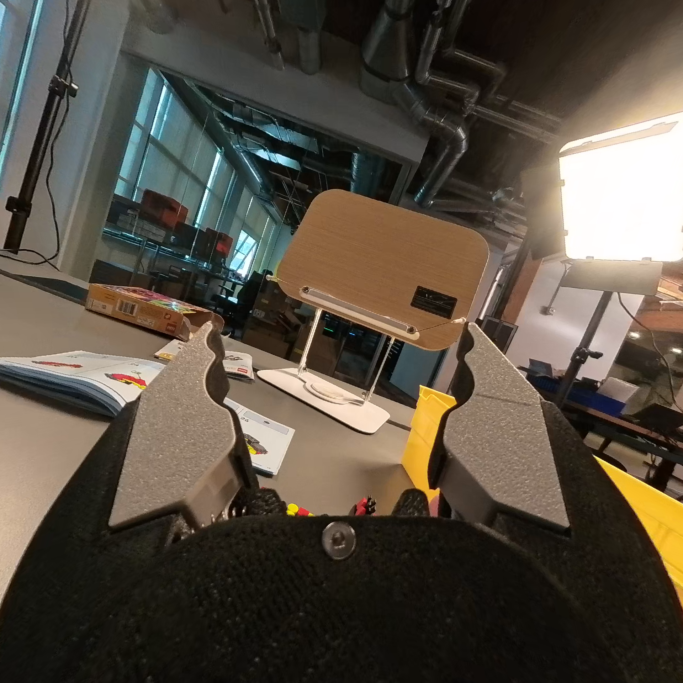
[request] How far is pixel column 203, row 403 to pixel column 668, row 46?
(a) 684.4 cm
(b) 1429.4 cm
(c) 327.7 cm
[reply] (c)
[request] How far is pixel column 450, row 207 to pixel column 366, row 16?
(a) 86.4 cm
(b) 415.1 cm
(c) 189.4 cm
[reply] (c)
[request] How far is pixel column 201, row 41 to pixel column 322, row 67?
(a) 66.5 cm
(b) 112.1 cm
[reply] (b)
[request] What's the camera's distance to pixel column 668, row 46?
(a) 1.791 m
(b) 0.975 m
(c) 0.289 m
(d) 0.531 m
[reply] (a)
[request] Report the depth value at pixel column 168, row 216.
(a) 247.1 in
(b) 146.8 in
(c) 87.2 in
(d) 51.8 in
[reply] (b)
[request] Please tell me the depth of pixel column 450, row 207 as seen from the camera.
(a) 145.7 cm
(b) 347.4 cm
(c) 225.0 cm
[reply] (b)
